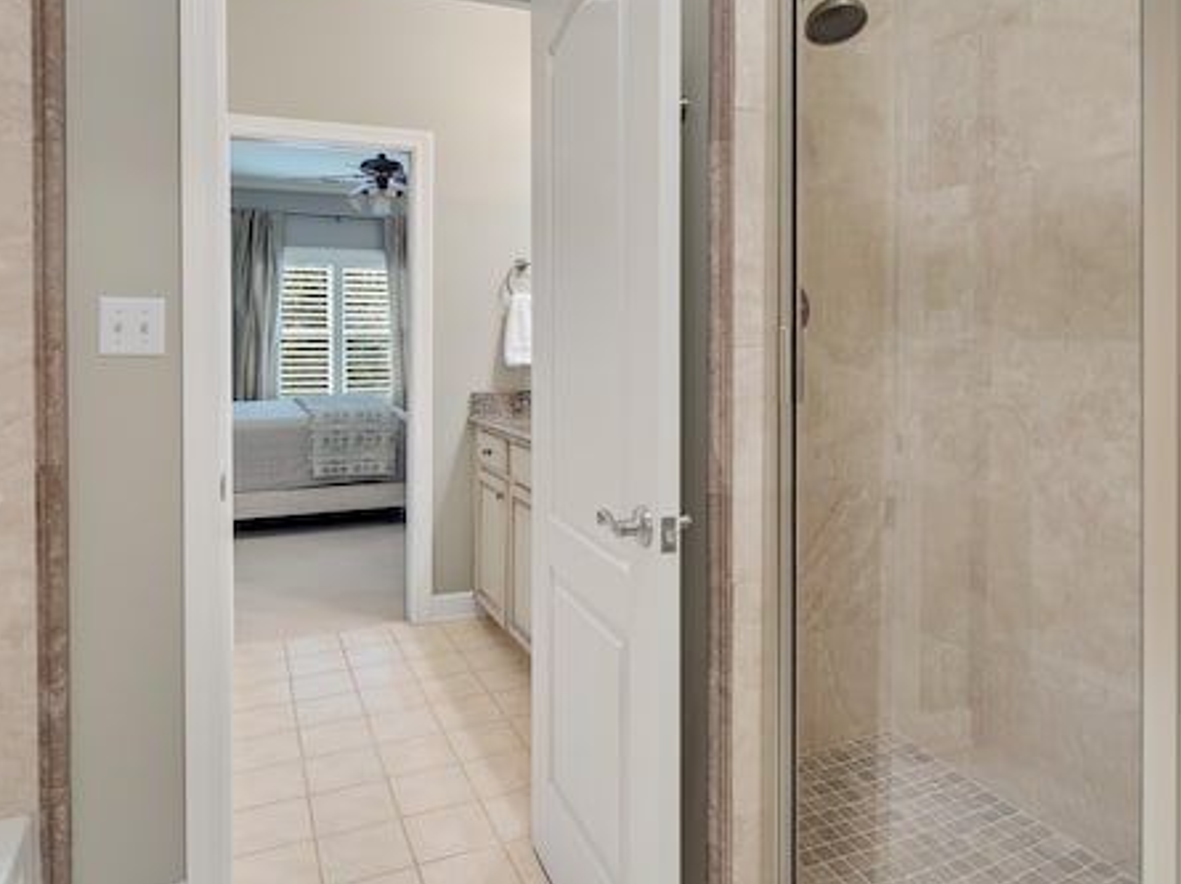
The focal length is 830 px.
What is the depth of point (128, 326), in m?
1.701
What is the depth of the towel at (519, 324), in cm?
392.6
